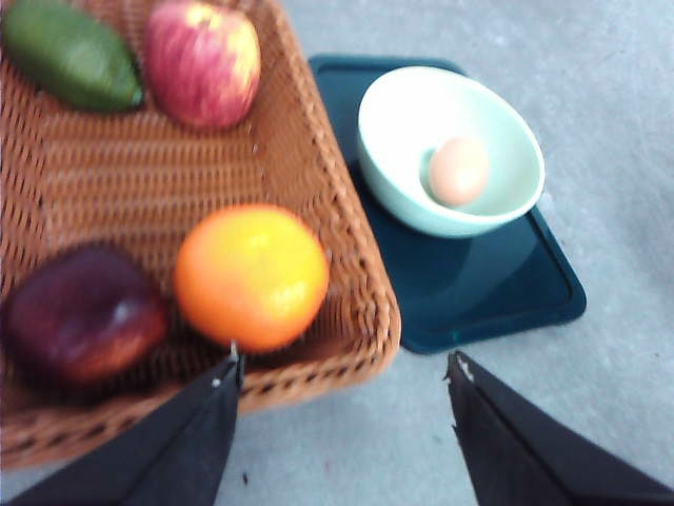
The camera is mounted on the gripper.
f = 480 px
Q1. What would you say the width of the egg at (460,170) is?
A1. 4.3 cm

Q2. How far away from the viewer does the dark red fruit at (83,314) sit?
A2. 19.3 cm

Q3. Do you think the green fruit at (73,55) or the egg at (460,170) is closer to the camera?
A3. The green fruit

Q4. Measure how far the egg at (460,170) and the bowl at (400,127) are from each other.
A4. 6.2 cm

